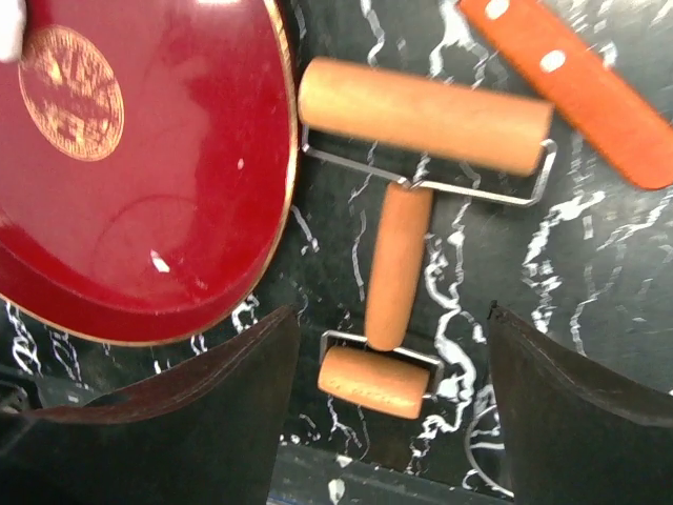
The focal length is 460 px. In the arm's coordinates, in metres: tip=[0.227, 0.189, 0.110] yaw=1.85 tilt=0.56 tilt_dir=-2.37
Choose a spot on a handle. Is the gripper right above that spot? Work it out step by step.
Handle: pixel (633, 137)
Going straight down, the gripper lands at: (424, 234)
Error right in the picture ≈ 0.085 m
Error up in the picture ≈ 0.049 m
Picture right, in the arm's axes = (cos(yaw), sin(yaw)) = (cos(1.85), sin(1.85)) = (-0.276, 0.961)
Picture up, in the arm's axes = (-sin(yaw), cos(yaw)) = (-0.961, -0.276)
Move = error right × picture right + error up × picture up = 0.085 × (-0.276, 0.961) + 0.049 × (-0.961, -0.276) = (-0.071, 0.068) m
Goal = tip + move = (0.227, 0.189) + (-0.071, 0.068) = (0.156, 0.257) m
Length of the move = √((-0.071)² + 0.068²) = 0.098 m
Lined up (within 0.02 m)? 0.098 ≥ 0.02, so no
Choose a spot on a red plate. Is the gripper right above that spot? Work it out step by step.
Red plate: pixel (125, 137)
Going straight down, the gripper lands at: (424, 234)
Error right in the picture ≈ -0.178 m
Error up in the picture ≈ 0.040 m
Picture right, in the arm's axes = (cos(yaw), sin(yaw)) = (cos(1.85), sin(1.85)) = (-0.276, 0.961)
Picture up, in the arm's axes = (-sin(yaw), cos(yaw)) = (-0.961, -0.276)
Move = error right × picture right + error up × picture up = -0.178 × (-0.276, 0.961) + 0.040 × (-0.961, -0.276) = (0.011, -0.182) m
Goal = tip + move = (0.227, 0.189) + (0.011, -0.182) = (0.238, 0.007) m
Length of the move = √(0.011² + (-0.182)²) = 0.182 m
Lined up (within 0.02 m)? 0.182 ≥ 0.02, so no
